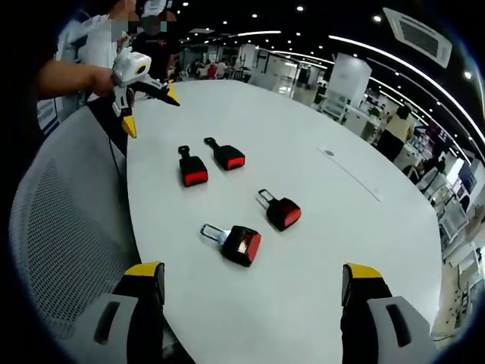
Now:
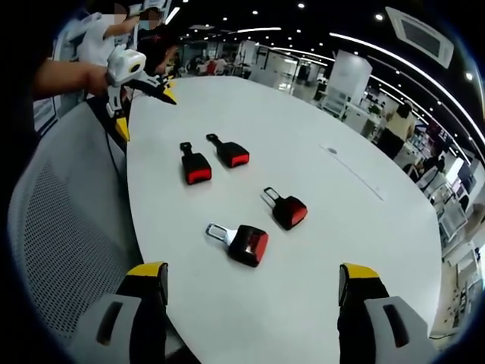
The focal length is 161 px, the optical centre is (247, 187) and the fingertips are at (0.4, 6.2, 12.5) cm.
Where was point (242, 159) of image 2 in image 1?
[238, 162]
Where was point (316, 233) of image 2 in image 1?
[311, 234]
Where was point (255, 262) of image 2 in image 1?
[248, 261]
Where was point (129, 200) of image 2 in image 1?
[129, 201]
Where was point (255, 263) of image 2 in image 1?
[247, 263]
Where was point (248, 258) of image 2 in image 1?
[241, 257]
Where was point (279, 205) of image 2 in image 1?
[272, 207]
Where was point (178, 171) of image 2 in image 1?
[176, 174]
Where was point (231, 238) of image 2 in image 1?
[225, 238]
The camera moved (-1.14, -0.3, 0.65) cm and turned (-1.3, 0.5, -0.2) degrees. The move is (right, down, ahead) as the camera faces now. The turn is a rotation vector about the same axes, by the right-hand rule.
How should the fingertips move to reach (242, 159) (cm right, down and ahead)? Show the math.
In image 1: (238, 162)
Lens distortion: small
With the camera's turn undone = (238, 162) rotated by (1.3, -0.5, 0.2) degrees = (237, 158)
Parallax in x = 237 - 242 = -5 px, too small to triangulate
Depth by eye ~ 34.7 cm
Right of the camera ~ -1.1 cm
Down from the camera ~ -6.2 cm
From the fingertips = (right, down, depth) - fingertips = (-1.1, -6.2, 34.7) - (0.4, 6.2, 12.5) = (-1.5, -12.4, 22.2) cm
Would closing now pinch that exact spot? no
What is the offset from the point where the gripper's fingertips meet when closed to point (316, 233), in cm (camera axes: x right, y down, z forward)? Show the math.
In image 1: (311, 234)
Lens distortion: small
With the camera's turn undone = (311, 234) rotated by (1.3, -0.5, 0.2) degrees = (309, 230)
Parallax in x = 309 - 316 = -7 px, too small to triangulate
Depth by eye ~ 26.6 cm
Right of the camera ~ 12.4 cm
Down from the camera ~ 8.2 cm
From the fingertips = (right, down, depth) - fingertips = (12.4, 8.2, 26.6) - (0.4, 6.2, 12.5) = (12.0, 2.0, 14.1) cm
Would closing now pinch that exact spot? no
